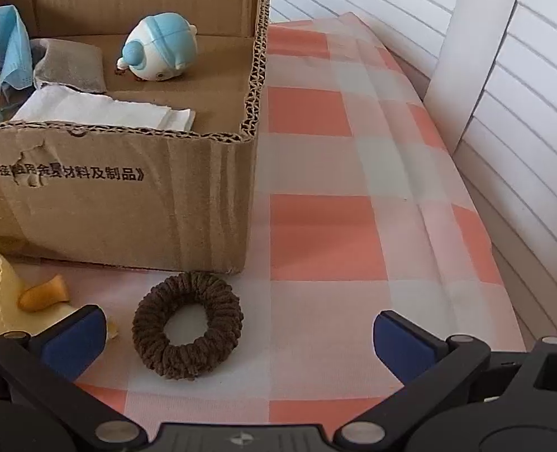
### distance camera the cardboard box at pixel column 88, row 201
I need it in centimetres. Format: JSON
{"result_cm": 14.5}

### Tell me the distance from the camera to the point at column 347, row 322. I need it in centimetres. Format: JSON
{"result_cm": 17.9}

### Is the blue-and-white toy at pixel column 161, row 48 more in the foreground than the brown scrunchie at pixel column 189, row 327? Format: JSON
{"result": false}

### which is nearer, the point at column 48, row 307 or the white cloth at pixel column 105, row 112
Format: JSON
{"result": "point at column 48, row 307"}

